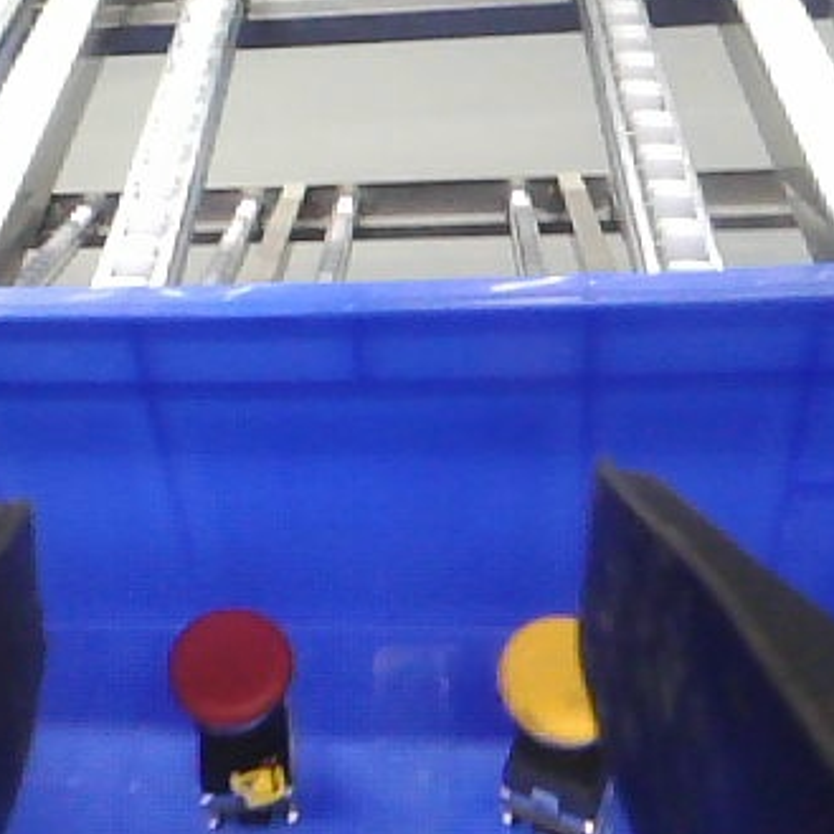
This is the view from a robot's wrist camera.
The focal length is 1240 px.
<question>Quick check: fingertips to the orange-yellow round-capped button at column 541, row 673, along the approach axis, how far? Round it.</question>
<answer>20 cm</answer>
<question>From the wrist cam's point of view, where is the orange-yellow round-capped button at column 541, row 673 relative to the gripper's aim, horizontally and vertically? Round it.</question>
<answer>7 cm to the right / 17 cm down</answer>
<question>Work out how far left or right the glossy red round-capped button at column 231, row 660 is from the claw. Round it.</question>
<answer>2 cm to the left</answer>
